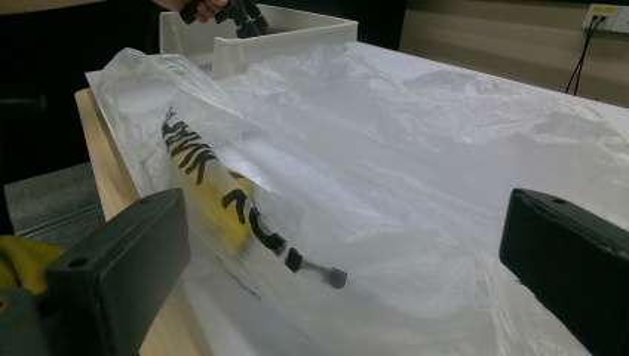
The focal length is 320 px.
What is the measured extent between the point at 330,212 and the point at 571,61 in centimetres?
145.4

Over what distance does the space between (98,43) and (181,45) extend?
0.78 m

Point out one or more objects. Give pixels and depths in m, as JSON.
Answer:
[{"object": "bag", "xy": [414, 149], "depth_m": 0.311}]

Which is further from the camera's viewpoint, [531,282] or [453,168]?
[453,168]

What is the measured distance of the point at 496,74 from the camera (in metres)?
1.42

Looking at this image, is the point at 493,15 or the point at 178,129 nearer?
the point at 178,129

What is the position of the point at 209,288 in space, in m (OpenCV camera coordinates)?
(-0.062, 0.066, 0.192)

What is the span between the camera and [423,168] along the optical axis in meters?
0.28

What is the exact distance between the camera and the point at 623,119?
0.35m

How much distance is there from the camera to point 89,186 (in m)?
1.41

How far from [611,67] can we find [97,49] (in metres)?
1.83

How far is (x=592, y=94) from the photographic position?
1.22 m

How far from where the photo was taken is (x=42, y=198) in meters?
1.35

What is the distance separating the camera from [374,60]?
57.1 centimetres

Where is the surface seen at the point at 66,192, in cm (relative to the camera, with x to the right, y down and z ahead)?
(-107.4, 6.3, 138.5)

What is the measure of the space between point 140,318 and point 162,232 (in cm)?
1.9

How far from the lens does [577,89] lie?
1244 mm

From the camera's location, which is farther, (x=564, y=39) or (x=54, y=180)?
(x=54, y=180)
